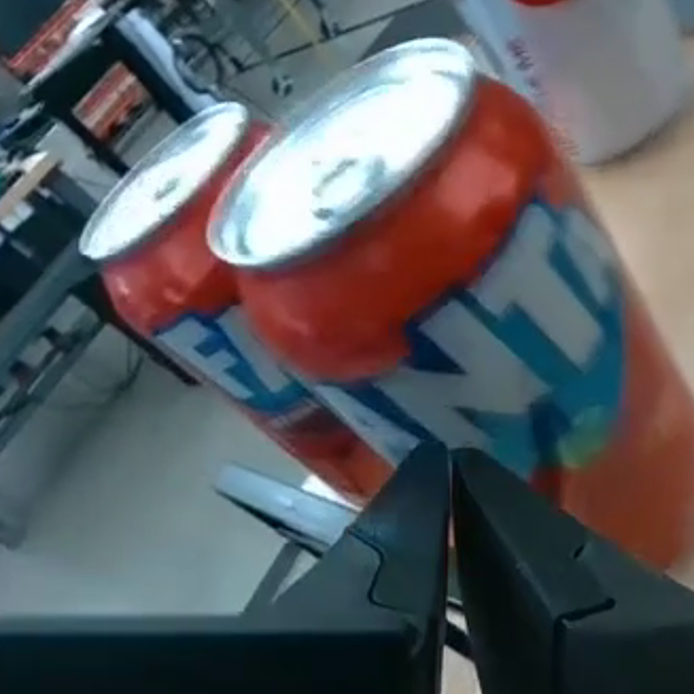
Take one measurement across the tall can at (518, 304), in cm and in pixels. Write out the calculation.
True size ≈ 5.8 cm
Edges: (376, 446), (600, 223)
Size in pixels = sqrt((600 - 376)^2 + (446 - 223)^2) = 316 px
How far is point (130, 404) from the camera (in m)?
2.68
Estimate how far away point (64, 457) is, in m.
2.74
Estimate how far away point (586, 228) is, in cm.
12.0
